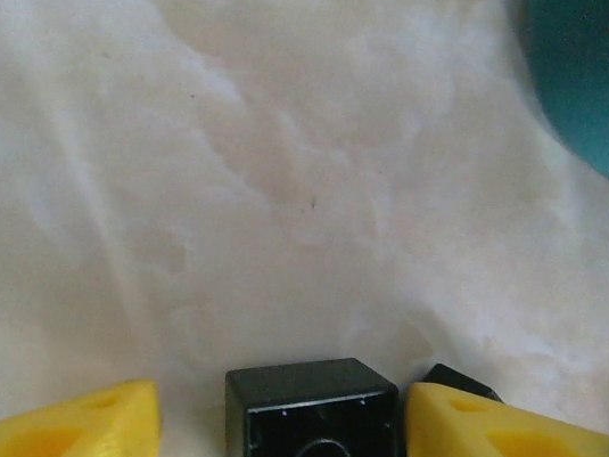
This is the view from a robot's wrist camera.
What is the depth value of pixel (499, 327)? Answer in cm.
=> 12.7 centimetres
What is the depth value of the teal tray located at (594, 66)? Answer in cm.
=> 10.1 centimetres
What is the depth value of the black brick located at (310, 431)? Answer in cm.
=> 8.5 centimetres
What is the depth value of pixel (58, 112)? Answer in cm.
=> 8.8 centimetres
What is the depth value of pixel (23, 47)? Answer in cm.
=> 8.5 centimetres
